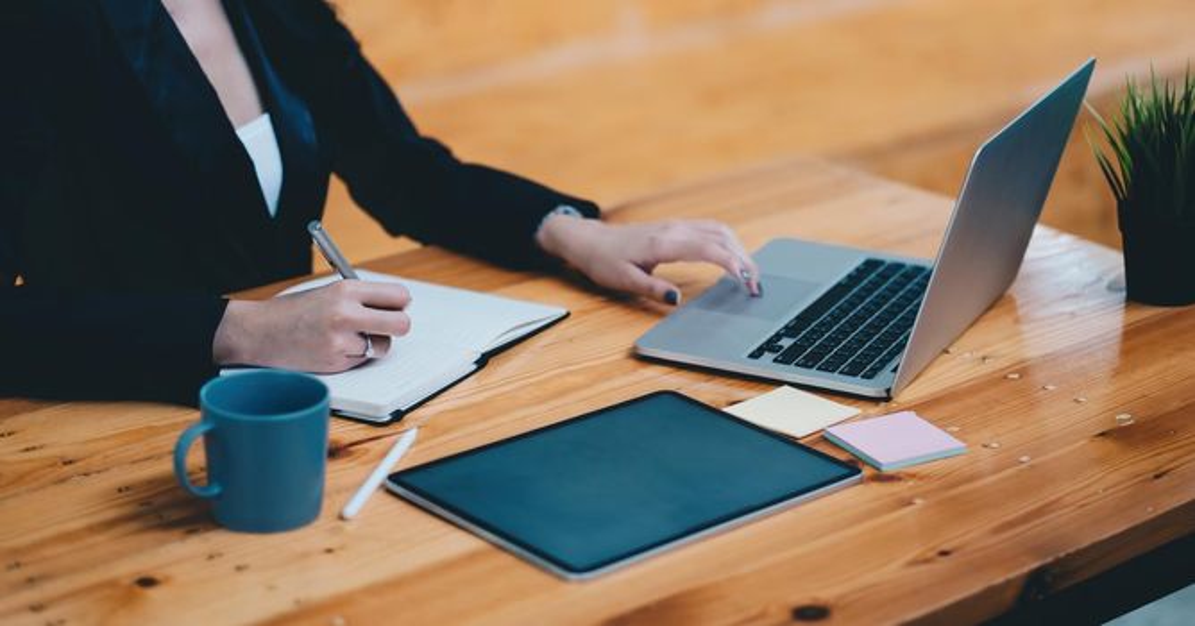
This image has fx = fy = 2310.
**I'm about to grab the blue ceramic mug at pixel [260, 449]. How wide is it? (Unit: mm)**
Approximately 88 mm.

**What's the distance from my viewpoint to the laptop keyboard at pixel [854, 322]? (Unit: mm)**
Approximately 1628 mm.

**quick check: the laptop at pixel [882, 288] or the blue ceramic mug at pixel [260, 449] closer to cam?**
The blue ceramic mug.

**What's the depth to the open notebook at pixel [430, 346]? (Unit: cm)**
Approximately 159.1 cm.

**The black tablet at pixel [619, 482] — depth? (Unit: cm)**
Approximately 139.9 cm.

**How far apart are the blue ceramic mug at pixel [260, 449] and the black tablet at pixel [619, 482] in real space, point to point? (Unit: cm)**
Approximately 21.8 cm.

